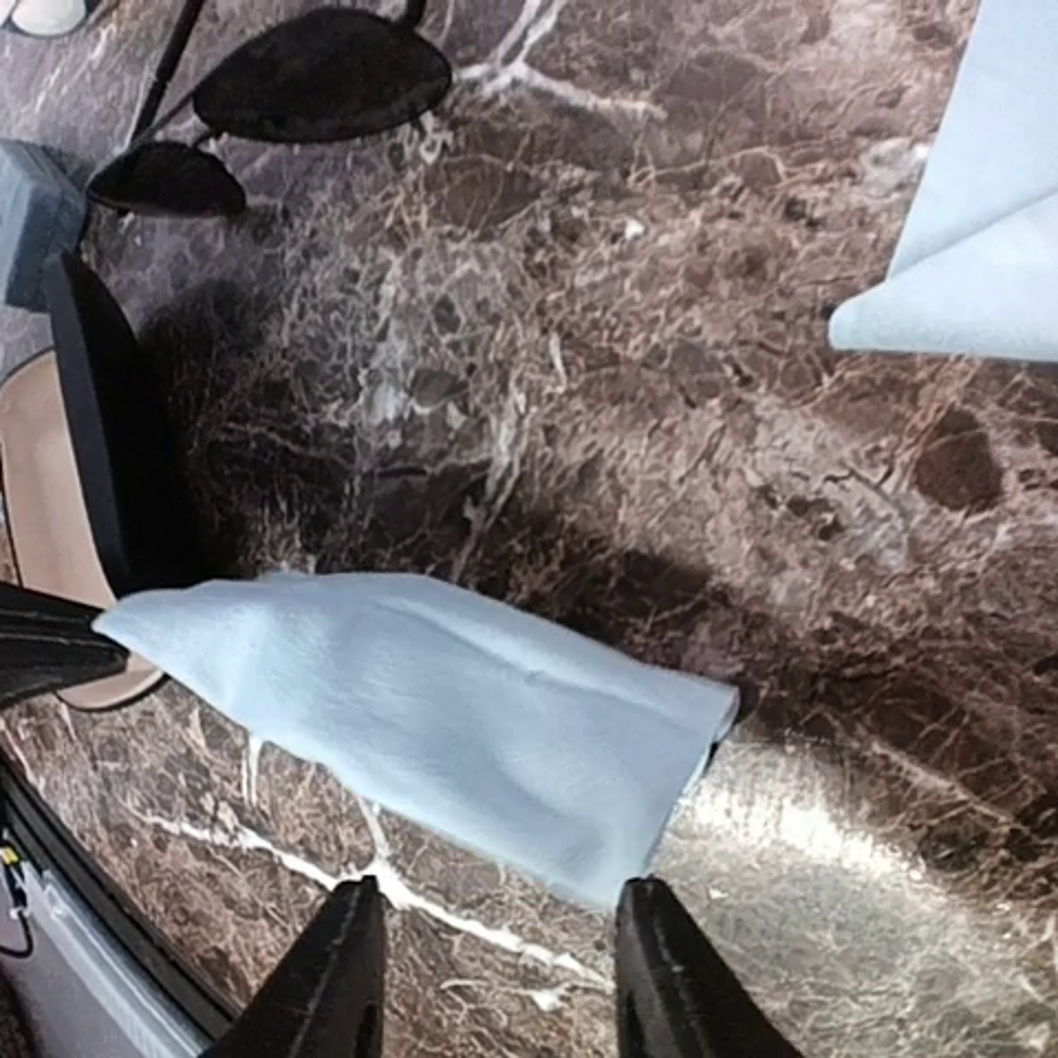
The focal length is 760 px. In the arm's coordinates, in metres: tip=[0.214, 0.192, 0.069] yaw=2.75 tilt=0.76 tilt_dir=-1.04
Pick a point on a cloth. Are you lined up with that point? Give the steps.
Cloth: pixel (466, 715)
Where the gripper would land if it went straight down: (579, 862)
Gap right in the image ≈ -0.023 m
Gap up in the image ≈ 0.021 m
Image right, in the arm's axes = (cos(yaw), sin(yaw)) = (cos(2.75), sin(2.75)) = (-0.924, 0.382)
Image up, in the arm's axes = (-sin(yaw), cos(yaw)) = (-0.382, -0.924)
Move = gap right × image right + gap up × image up = -0.023 × (-0.924, 0.382) + 0.021 × (-0.382, -0.924) = (0.013, -0.028) m
Target = tip + move = (0.214, 0.192) + (0.013, -0.028) = (0.227, 0.164) m
Distance to move = √(0.013² + (-0.028)²) = 0.031 m
Lined up (within 0.02 m)? 0.031 ≥ 0.02, so no
